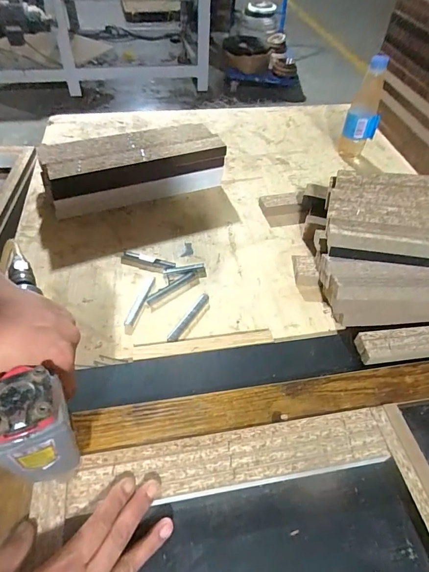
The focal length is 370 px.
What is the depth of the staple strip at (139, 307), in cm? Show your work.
Edges: (153, 276), (126, 333)
Real span ≈ 9.0 cm
Span in pixels = √((153 − 126)² + (333 − 276)²) = 63 px
Depth = focal length × real span / span in pixels = 370 × 9.0 / 63 = 52.9 cm
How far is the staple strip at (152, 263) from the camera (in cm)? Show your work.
Edges: (122, 253), (175, 267)
Real span ≈ 8.5 cm
Span in pixels = √((175 − 122)² + (267 − 253)²) = 55 px
Depth = focal length × real span / span in pixels = 370 × 8.5 / 55 = 57.2 cm
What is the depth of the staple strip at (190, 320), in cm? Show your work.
Edges: (208, 295), (168, 342)
Real span ≈ 8.6 cm
Span in pixels = √((208 − 168)² + (342 − 295)²) = 62 px
Depth = focal length × real span / span in pixels = 370 × 8.6 / 62 = 51.3 cm
